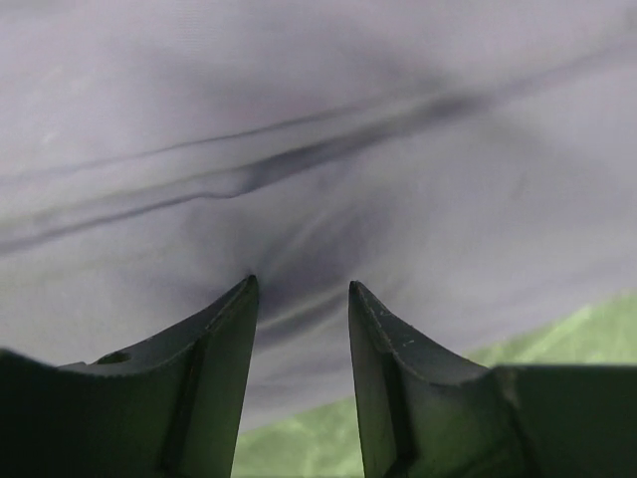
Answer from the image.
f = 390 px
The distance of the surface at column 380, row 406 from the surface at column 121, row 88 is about 11 centimeters.
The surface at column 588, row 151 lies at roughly 16 centimeters from the camera.
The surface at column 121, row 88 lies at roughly 11 centimeters from the camera.
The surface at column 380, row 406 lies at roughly 7 centimeters from the camera.
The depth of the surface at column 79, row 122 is 11 centimeters.
